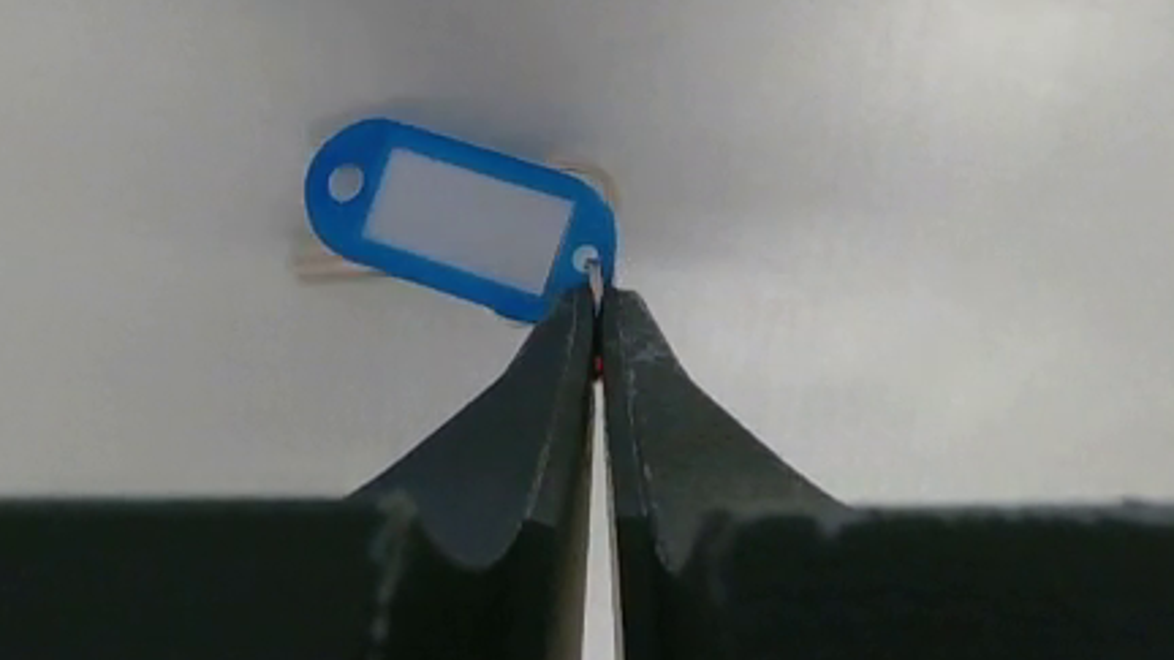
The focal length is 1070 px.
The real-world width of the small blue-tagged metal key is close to 2 cm.
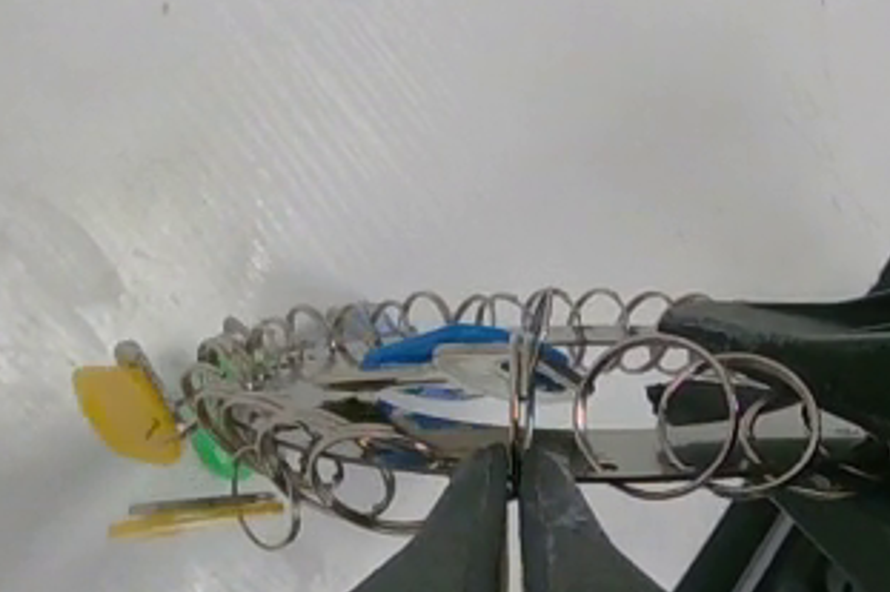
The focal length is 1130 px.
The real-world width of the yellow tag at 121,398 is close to 2 cm.
